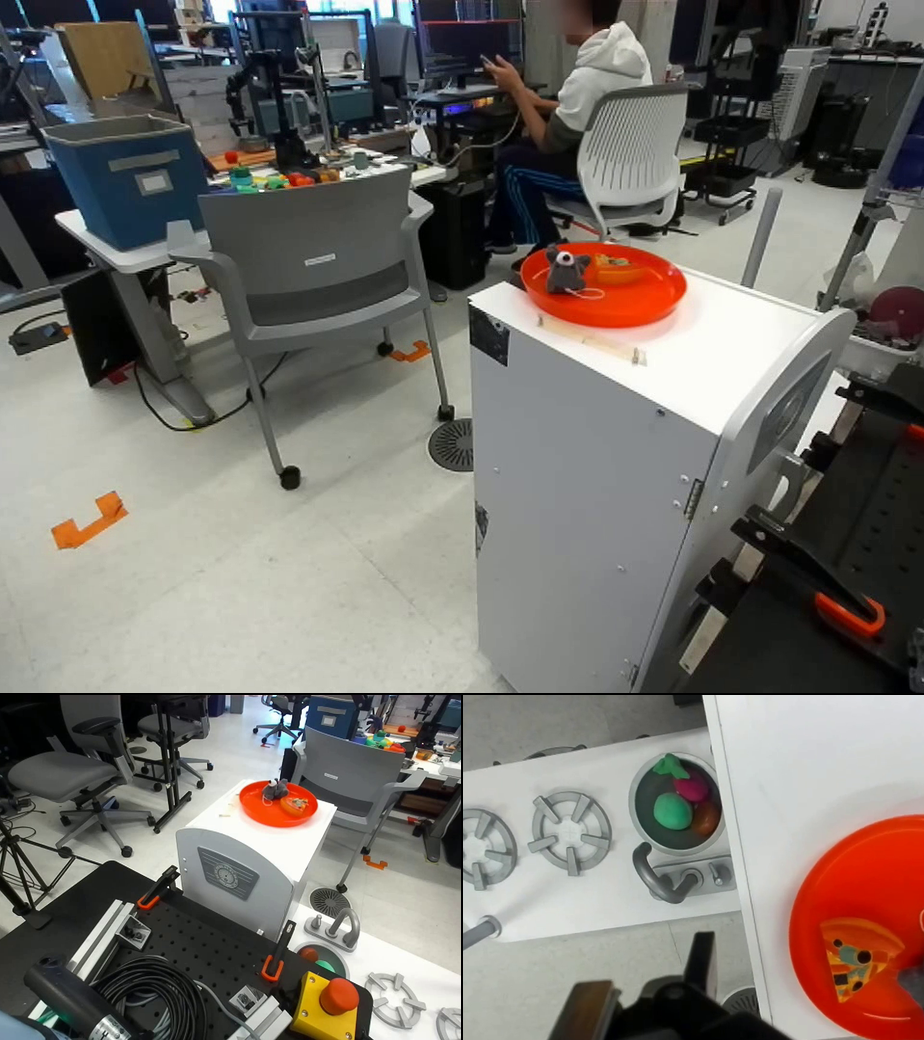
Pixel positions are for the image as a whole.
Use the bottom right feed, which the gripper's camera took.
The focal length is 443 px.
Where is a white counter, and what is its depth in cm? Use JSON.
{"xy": [614, 908], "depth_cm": 79.0}
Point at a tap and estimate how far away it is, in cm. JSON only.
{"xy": [652, 878], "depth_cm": 58.8}
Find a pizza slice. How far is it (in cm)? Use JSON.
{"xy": [855, 956], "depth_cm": 34.1}
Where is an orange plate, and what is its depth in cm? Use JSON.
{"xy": [904, 863], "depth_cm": 33.7}
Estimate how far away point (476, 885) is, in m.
0.772
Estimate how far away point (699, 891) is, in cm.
76.1
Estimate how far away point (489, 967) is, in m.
1.372
